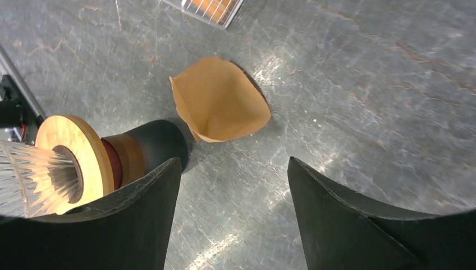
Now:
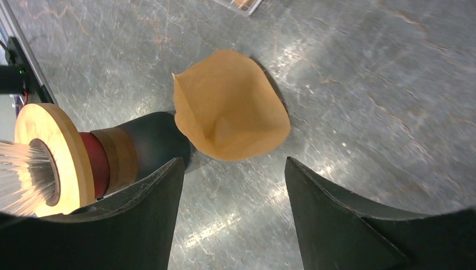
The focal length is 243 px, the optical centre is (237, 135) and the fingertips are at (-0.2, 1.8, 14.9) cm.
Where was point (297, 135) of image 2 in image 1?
[277, 120]
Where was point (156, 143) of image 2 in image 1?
[158, 146]
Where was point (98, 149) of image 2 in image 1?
[112, 152]
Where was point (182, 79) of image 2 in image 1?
[177, 81]
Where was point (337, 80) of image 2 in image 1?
[301, 69]
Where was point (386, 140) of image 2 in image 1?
[346, 111]
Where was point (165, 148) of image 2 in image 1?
[165, 151]
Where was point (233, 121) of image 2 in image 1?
[222, 117]
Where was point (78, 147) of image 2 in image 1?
[99, 146]
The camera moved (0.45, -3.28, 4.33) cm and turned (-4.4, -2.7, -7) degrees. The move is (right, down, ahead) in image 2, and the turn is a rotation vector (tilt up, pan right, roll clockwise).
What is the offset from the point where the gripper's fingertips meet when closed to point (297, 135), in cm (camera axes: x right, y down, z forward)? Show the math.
Same point in image 1: (277, 120)
Lens distortion: small
With the camera's turn undone = (277, 120) rotated by (4.4, 2.7, 7) degrees = (292, 107)
Disparity in y = 107 − 135 = -28 px
Pixels from centre = 107 − 135 = -28 px
Depth = (focal length × move down − pixels from centre × move ahead) ÷ disparity = (243 × (-3.28) − (-28) × 4.33) ÷ (-28) = (-797.04 − (-121.24)) ÷ (-28) = -675.8 ÷ (-28) = 24.1 cm
Right of the camera = (x − centre x) × depth ÷ focal length = (297 − 237) × 24.1 ÷ 243 = 6.0 cm
Down from the camera = (y − centre y) × depth ÷ focal length = (135 − 135) × 24.1 ÷ 243 = 0.0 cm
From the fingertips = (right, down, depth) − fingertips = (6.0, 0.0, 24.1) − (-0.2, 1.8, 14.9) = (6.2, -1.8, 9.2) cm
Would the fingertips close on that exact spot? no
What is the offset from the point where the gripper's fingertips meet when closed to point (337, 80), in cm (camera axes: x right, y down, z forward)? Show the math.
Same point in image 1: (301, 69)
Lens distortion: small
With the camera's turn undone = (301, 69) rotated by (4.4, 2.7, 7) degrees = (324, 57)
Disparity in y = 57 − 80 = -23 px
Pixels from centre = 57 − 135 = -78 px
Depth = (focal length × move down − pixels from centre × move ahead) ÷ disparity = (243 × (-3.28) − (-78) × 4.33) ÷ (-23) = (-797.04 − (-337.74)) ÷ (-23) = -459.3 ÷ (-23) = 20.0 cm
Right of the camera = (x − centre x) × depth ÷ focal length = (337 − 237) × 20.0 ÷ 243 = 8.2 cm
Down from the camera = (y − centre y) × depth ÷ focal length = (80 − 135) × 20.0 ÷ 243 = -4.5 cm
From the fingertips = (right, down, depth) − fingertips = (8.2, -4.5, 20.0) − (-0.2, 1.8, 14.9) = (8.4, -6.3, 5.1) cm
Would the fingertips close on that exact spot? no
